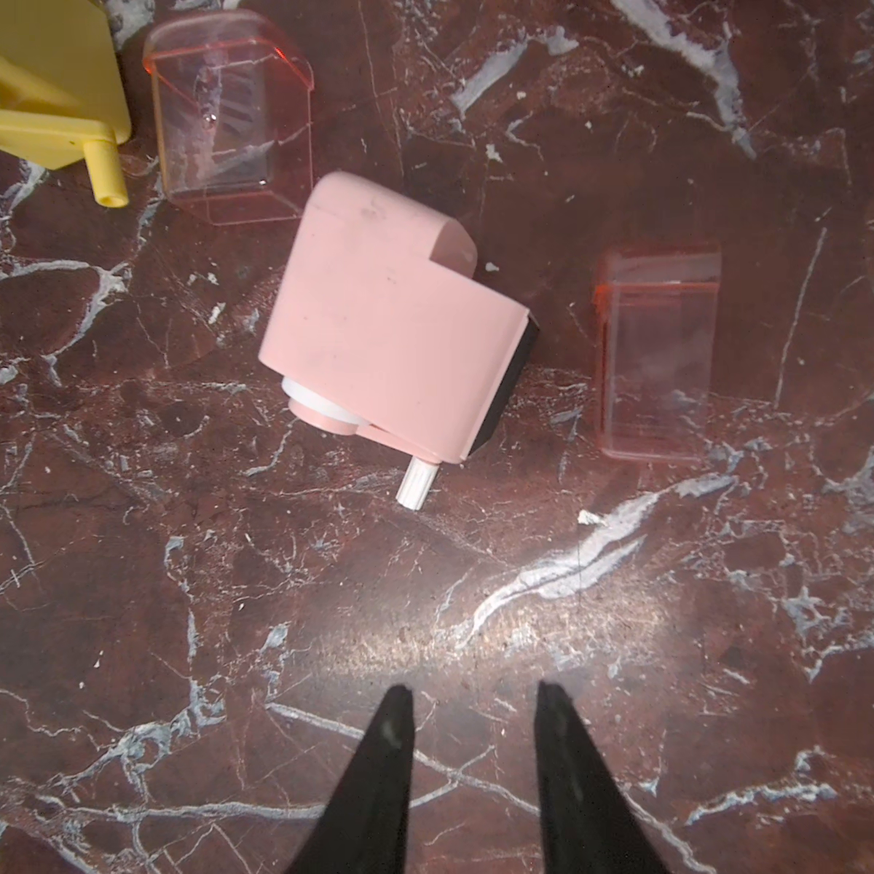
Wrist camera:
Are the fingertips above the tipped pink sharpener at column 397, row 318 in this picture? no
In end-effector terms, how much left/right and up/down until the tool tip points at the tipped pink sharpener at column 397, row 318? left 2.4 centimeters; up 5.0 centimeters
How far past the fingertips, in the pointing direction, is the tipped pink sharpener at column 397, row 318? about 8.3 centimeters
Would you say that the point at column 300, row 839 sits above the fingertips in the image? no
